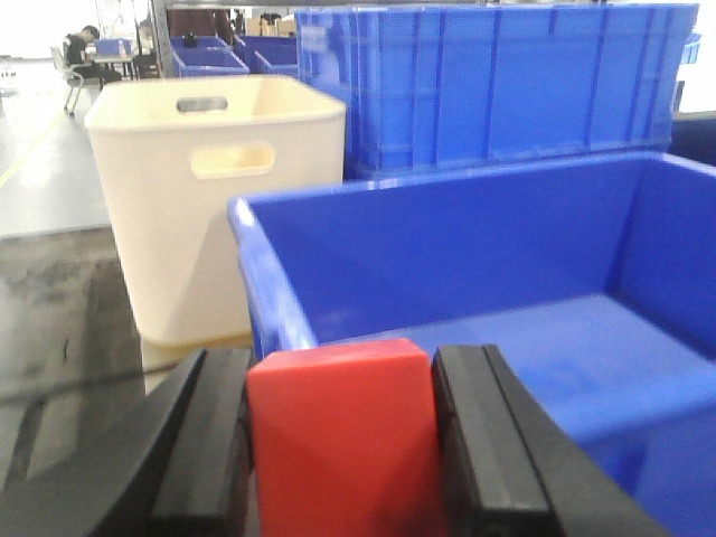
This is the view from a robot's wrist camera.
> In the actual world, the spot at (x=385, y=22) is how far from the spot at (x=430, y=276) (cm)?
25.3
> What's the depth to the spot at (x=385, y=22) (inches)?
20.5
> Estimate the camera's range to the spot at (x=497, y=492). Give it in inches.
2.7
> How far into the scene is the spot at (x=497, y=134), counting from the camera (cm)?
60.6
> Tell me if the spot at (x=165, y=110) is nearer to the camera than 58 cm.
No.
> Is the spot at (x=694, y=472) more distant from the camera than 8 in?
Yes.
